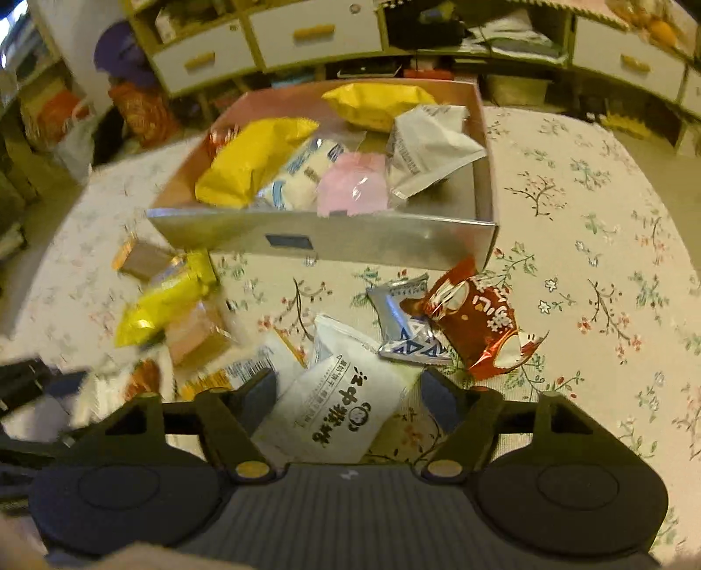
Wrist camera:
(1) Given the spot at pixel <196, 150> and the spot at pixel <148, 108>, return the one closer to the camera.
Solution: spot at pixel <196, 150>
(2) Estimate, in the real 3D scene, the distance from the spot at pixel <302, 22> to the spot at pixel <593, 130>. (Unit: inches) A rough figure will do. Digits only.
Solution: 32
(3) Depth to the spot at pixel <459, 52>, please. (Unit: inches) A rough figure will do. Digits only.
Solution: 27
(4) How far is the spot at pixel <293, 289> from where the picture was taken? (Unit: inches) A rough figure will do. Digits only.
Solution: 8
(5) What is the Euclidean distance between the spot at pixel <148, 108> and the spot at pixel <293, 289>? (Unit: inches) A rough figure will do. Digits only.
Solution: 53
(6) Distance of the spot at pixel <302, 22> from the lens? (Unit: inches) A rough figure will do. Digits only.
Solution: 26
(7) How far would I have to move to get from the spot at pixel <196, 150> to the spot at pixel <459, 52> in a straight line? (Unit: inches) A rough figure will do. Digits only.
Solution: 33
(8) what is distance of the spot at pixel <342, 92> to the camera
(Unit: inches) A rough figure will do. Digits only.
Solution: 10
